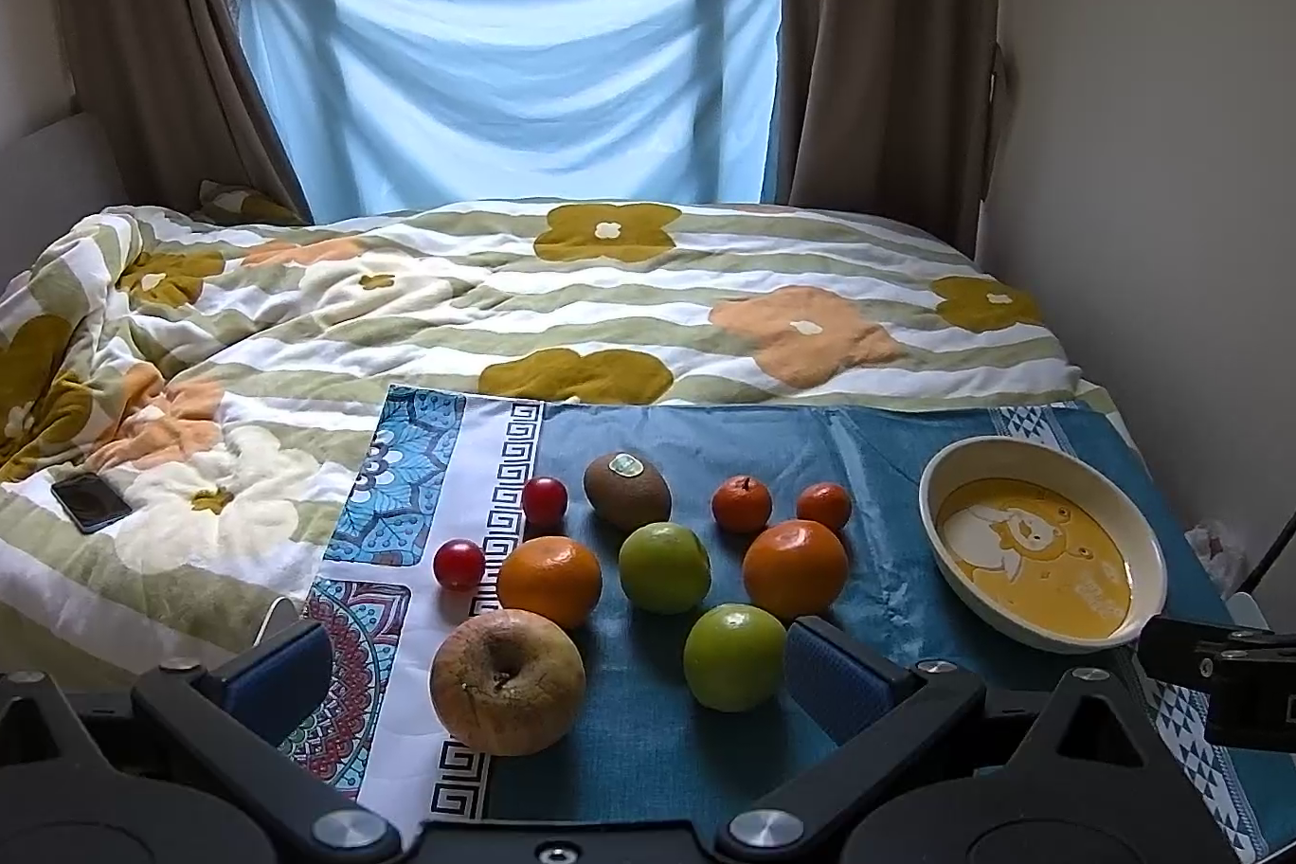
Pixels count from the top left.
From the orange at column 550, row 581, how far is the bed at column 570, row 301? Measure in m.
~0.810 m

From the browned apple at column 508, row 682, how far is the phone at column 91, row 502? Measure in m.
~0.756 m

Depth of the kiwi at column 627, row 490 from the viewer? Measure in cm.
44.5 cm from the camera.

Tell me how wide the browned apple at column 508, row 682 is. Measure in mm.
Somewhere near 73 mm.

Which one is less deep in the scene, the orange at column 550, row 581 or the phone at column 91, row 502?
The closer one is the orange.

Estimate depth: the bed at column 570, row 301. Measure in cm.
About 112.2 cm from the camera.

